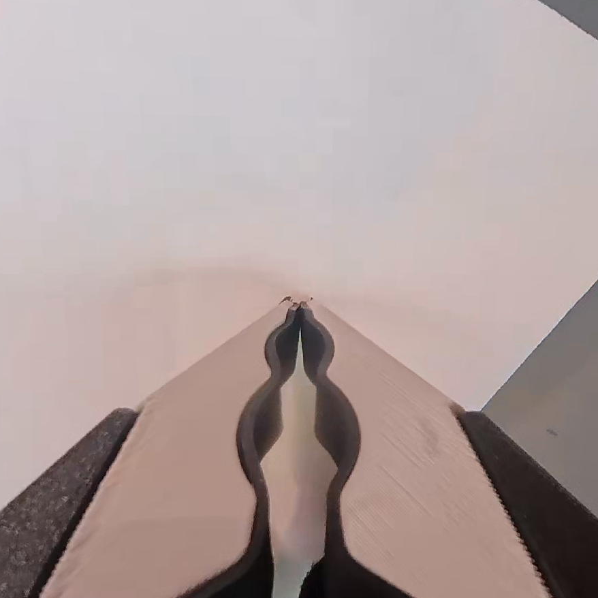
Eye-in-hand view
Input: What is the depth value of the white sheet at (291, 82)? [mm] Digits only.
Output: 180
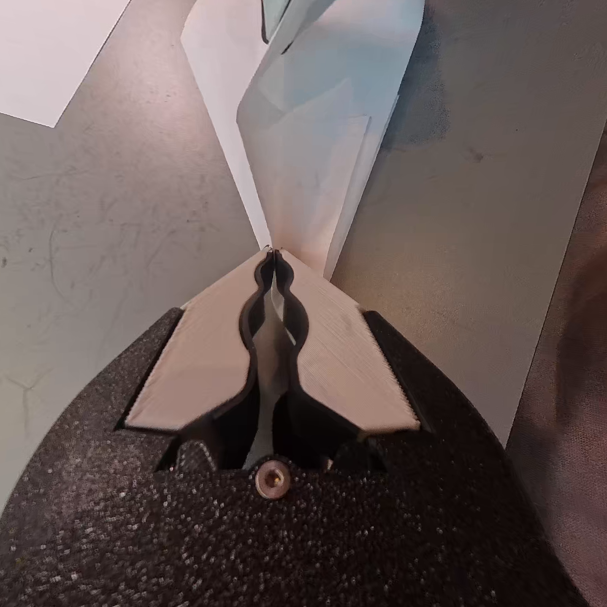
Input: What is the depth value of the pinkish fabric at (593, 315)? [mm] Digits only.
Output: 160
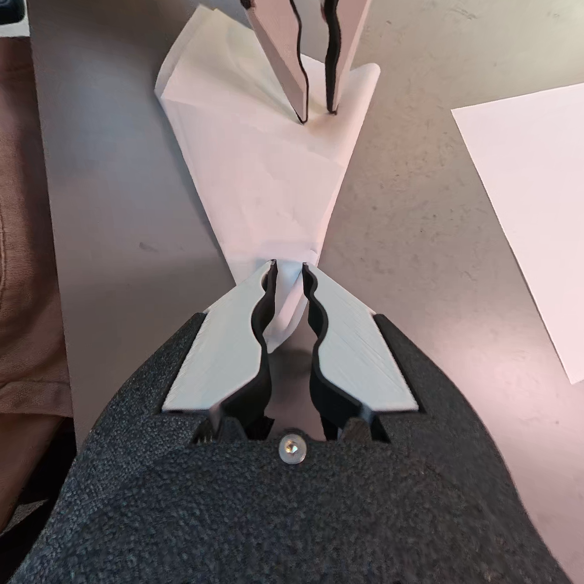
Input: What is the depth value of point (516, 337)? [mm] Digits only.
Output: 168
